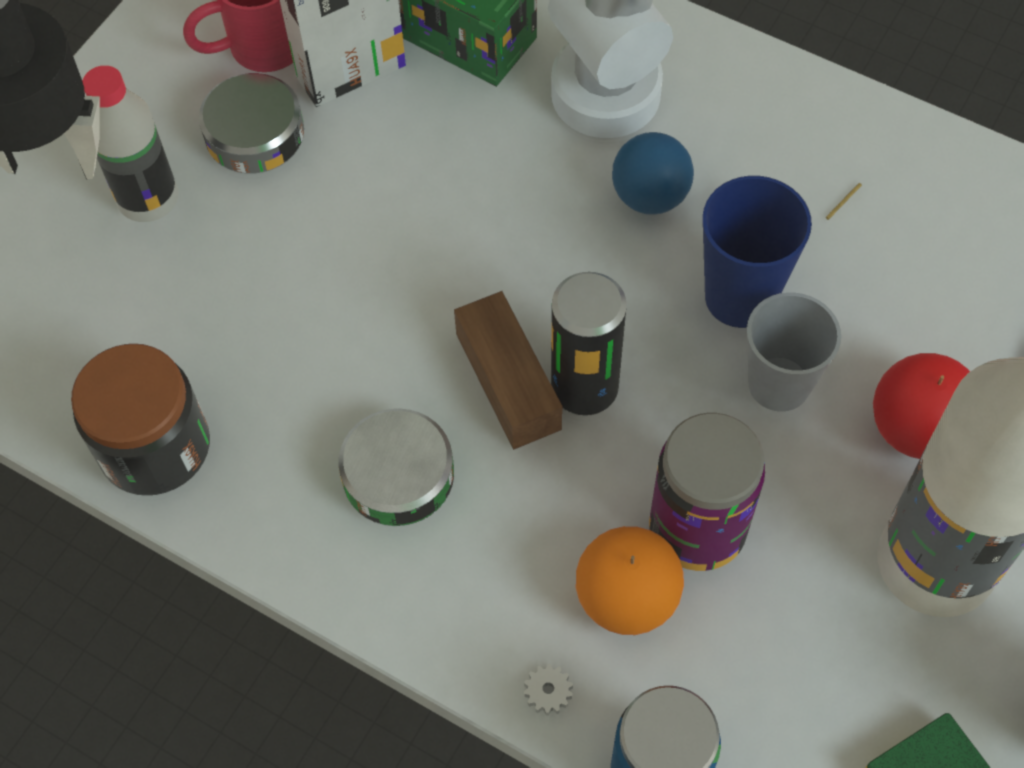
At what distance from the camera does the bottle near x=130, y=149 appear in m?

1.22 m.

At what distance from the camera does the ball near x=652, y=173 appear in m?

1.25 m.

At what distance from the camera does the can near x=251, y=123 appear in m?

1.31 m.

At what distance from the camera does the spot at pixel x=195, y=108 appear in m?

1.36 m.

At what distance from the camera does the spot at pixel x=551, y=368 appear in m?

1.19 m.

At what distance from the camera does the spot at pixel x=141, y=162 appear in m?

1.24 m.

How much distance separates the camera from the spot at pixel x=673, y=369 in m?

1.23 m.

